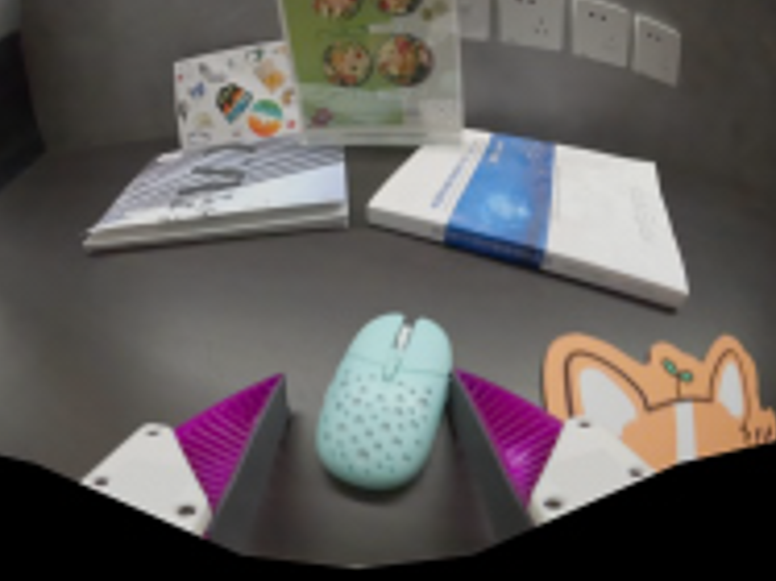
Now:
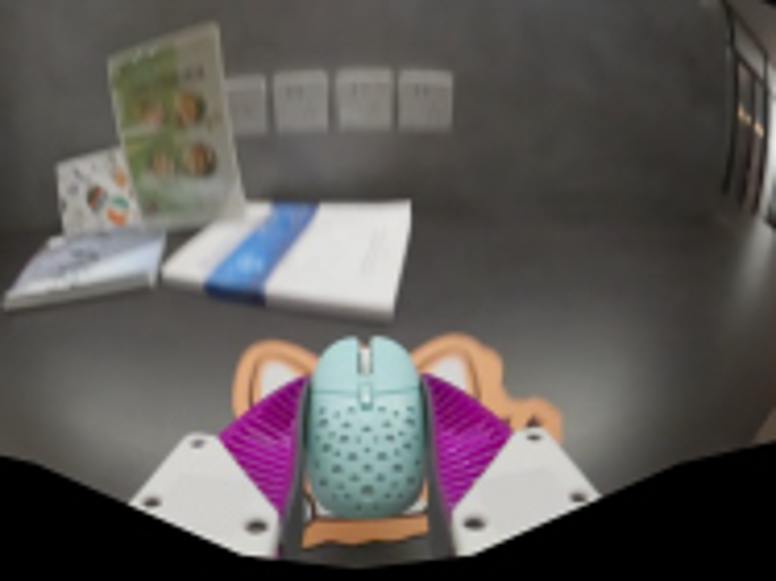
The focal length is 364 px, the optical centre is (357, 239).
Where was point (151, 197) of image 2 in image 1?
[320, 104]
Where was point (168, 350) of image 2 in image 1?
hidden
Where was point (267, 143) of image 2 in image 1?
[487, 55]
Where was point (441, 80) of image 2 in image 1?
[671, 31]
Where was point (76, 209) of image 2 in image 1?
[201, 115]
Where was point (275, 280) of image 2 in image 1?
[552, 236]
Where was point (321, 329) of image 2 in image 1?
[624, 315]
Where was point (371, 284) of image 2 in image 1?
[658, 257]
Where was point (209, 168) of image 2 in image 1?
[421, 71]
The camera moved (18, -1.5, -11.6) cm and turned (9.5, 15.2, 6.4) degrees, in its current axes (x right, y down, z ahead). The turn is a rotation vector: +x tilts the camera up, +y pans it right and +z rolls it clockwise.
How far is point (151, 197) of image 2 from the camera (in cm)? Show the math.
Match in image 1: (320, 104)
Lens distortion: too large to triangulate
Depth ~ 55.1 cm
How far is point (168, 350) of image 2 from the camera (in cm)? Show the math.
Match in image 1: hidden, so can't triangulate
Depth ~ 33.0 cm
